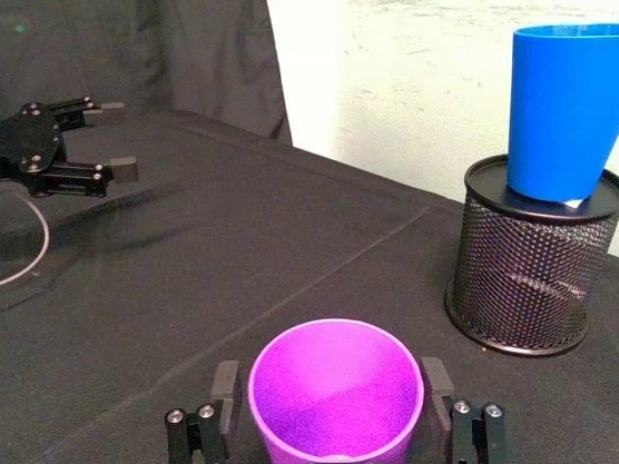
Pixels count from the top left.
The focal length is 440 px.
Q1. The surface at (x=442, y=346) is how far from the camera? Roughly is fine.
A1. Approximately 0.28 meters.

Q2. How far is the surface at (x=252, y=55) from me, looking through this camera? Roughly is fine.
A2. Approximately 0.84 meters.

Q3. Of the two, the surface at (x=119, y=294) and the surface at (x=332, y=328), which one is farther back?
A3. The surface at (x=119, y=294).

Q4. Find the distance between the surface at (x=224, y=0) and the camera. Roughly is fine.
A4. Approximately 0.79 meters.

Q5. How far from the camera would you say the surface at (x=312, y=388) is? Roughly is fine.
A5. Approximately 0.17 meters.

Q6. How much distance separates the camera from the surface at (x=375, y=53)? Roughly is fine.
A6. Approximately 0.79 meters.

